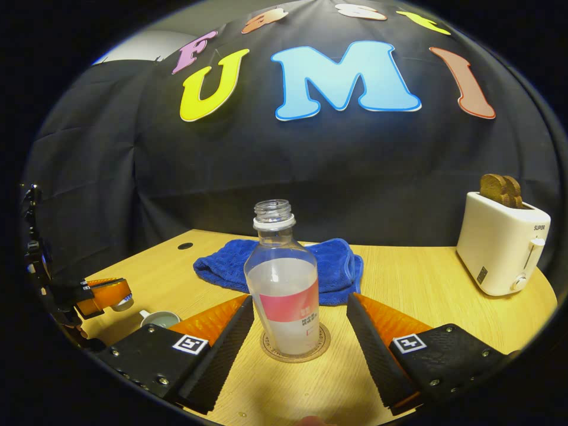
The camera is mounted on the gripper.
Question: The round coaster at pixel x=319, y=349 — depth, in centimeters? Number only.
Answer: 16.3

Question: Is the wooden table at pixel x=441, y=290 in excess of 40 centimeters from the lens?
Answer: No

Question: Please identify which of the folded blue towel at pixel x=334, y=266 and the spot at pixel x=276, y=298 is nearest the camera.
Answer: spot at pixel x=276, y=298

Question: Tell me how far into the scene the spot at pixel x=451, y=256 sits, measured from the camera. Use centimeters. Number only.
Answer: 28.3

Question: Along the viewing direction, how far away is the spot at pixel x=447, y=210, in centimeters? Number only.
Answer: 32.1

